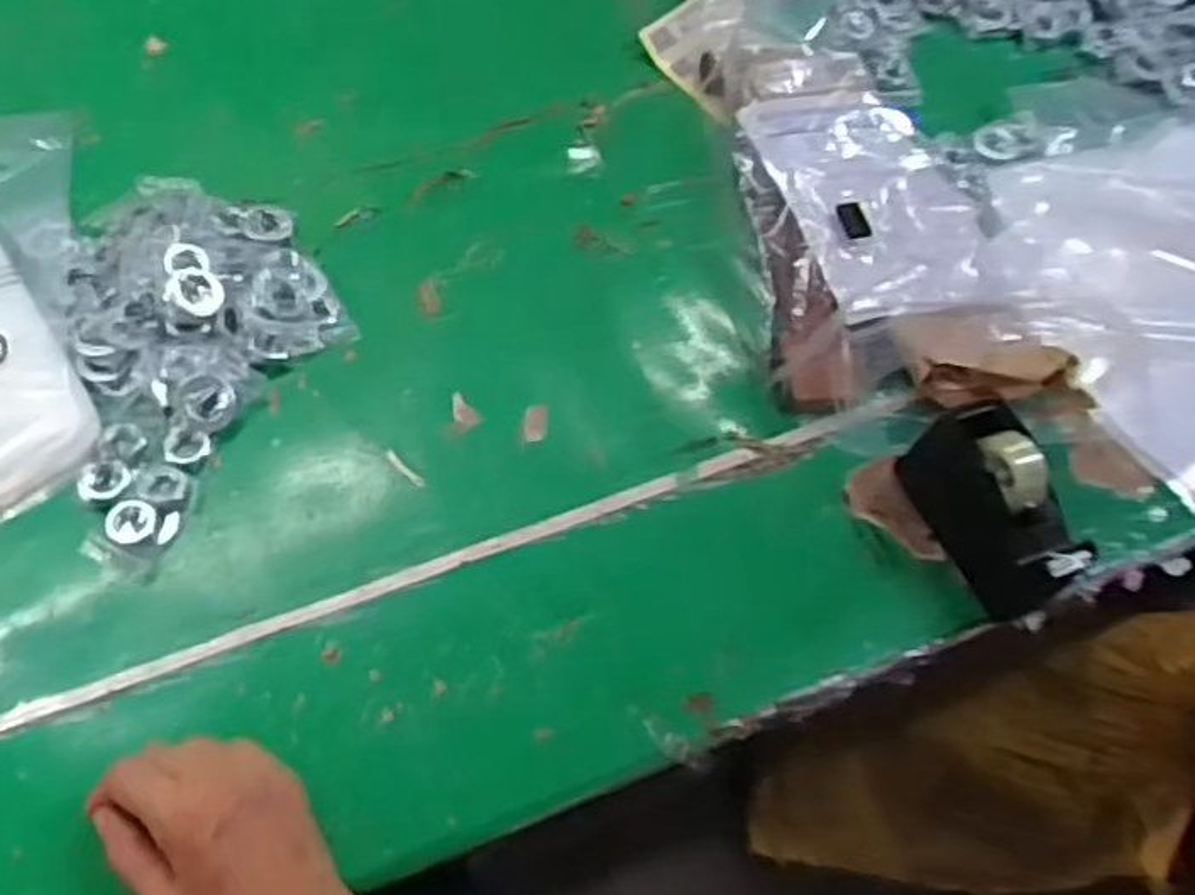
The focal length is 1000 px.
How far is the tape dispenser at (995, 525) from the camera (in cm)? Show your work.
Edges: (939, 414), (1053, 600)
Actual size ≈ 12.8 cm
Size in pixels = √((1053 - 939)² + (600 - 414)²) = 218 px
Distance = focal length × actual size / size in pixels = 1000 × 12.8 / 218 = 58.7 cm
